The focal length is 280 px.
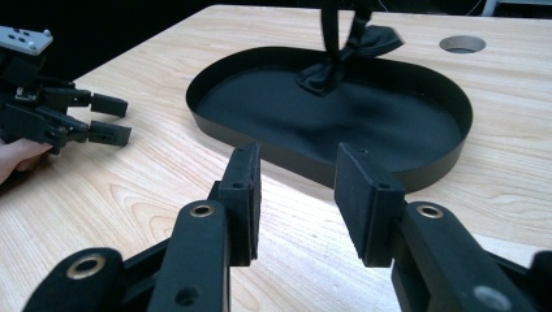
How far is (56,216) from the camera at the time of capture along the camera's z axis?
0.880ft

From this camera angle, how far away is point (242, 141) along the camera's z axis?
0.267 meters

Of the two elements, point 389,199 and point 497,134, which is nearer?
point 389,199

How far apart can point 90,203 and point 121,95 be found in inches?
8.28

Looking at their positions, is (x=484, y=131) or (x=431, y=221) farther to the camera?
(x=484, y=131)

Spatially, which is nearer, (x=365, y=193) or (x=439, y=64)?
(x=365, y=193)

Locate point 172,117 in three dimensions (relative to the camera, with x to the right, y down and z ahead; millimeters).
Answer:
(-128, -48, 352)

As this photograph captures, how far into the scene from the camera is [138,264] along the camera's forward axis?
0.063m

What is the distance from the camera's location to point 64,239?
0.807ft

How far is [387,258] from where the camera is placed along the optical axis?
0.081 meters

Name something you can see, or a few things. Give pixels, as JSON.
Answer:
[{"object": "tray", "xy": [215, 122]}]

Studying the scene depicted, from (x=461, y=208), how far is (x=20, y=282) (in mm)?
341

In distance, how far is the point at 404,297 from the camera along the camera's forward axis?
6.7cm

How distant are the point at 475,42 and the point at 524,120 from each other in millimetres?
163

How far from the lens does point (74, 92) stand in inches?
13.06

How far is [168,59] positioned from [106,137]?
233mm

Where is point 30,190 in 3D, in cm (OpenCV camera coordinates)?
(-26.5, 3.7, 30.3)

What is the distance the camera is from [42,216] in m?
0.272
